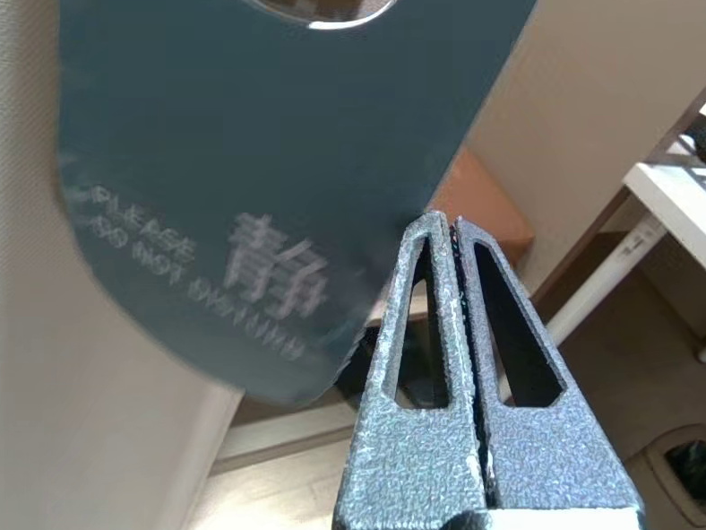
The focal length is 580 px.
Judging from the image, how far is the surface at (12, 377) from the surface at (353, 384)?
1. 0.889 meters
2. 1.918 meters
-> 1. 0.889 meters
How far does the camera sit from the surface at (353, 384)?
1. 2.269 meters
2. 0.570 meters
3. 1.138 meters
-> 3. 1.138 meters
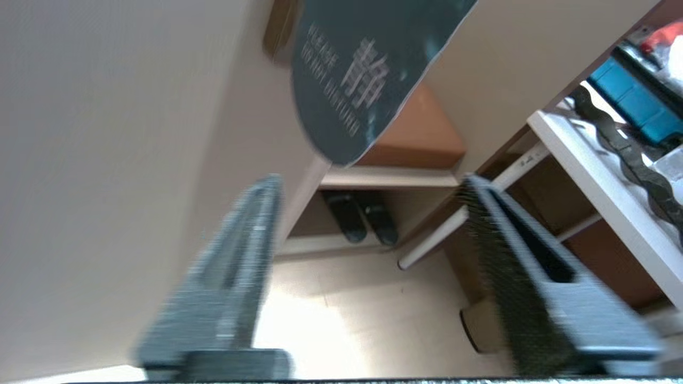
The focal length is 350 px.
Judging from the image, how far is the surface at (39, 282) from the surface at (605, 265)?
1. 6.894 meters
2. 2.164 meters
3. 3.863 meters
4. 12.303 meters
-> 2. 2.164 meters
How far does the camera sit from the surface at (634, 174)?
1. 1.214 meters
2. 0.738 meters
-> 2. 0.738 meters
